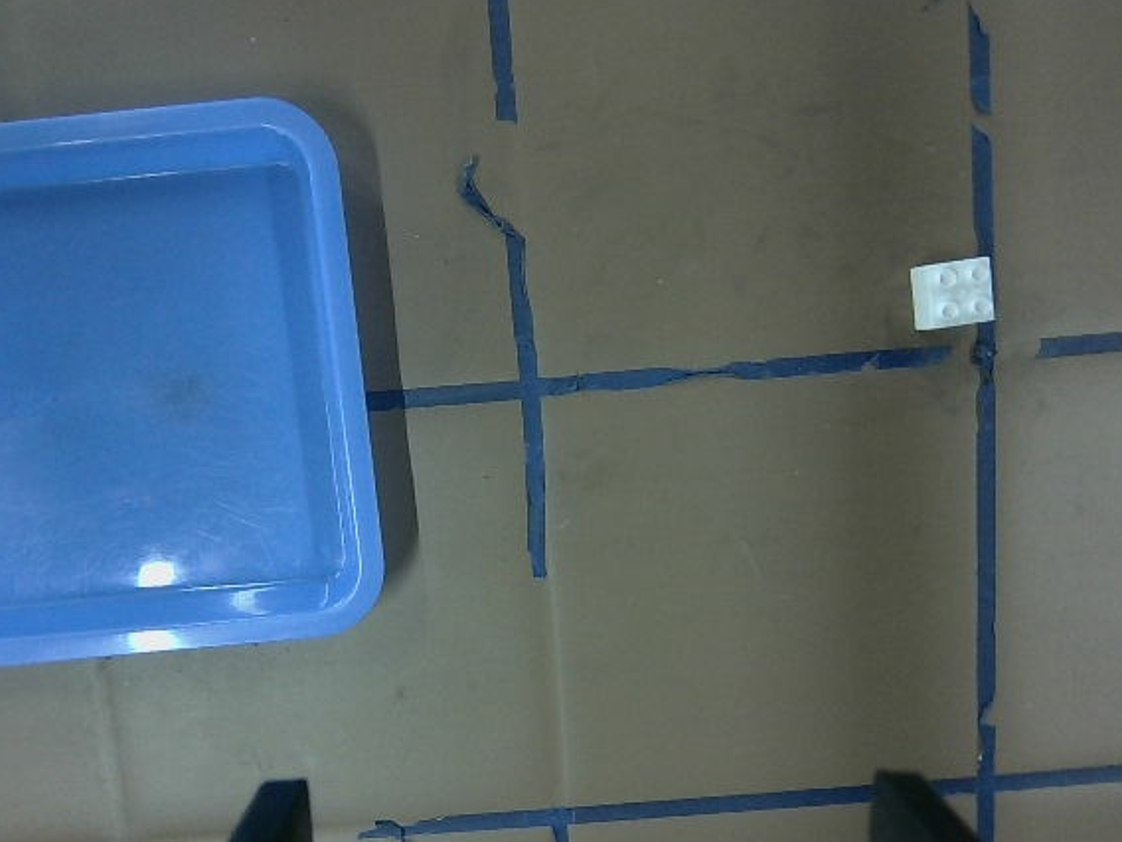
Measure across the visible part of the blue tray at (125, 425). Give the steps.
Real span ≈ 26.3 cm
Edges: (86, 116), (135, 650)
Span in pixels = √((135 − 86)² + (650 − 116)²) = 536 px
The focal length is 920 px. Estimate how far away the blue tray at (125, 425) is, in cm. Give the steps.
Distance = focal length × real span / span in pixels = 920 × 26.3 / 536 = 45.1 cm
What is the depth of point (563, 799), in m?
0.512
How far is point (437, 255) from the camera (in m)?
0.471
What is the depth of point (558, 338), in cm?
47.7
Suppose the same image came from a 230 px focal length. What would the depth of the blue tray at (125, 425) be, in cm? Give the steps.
Distance = focal length × real span / span in pixels = 230 × 26.3 / 536 = 11.3 cm
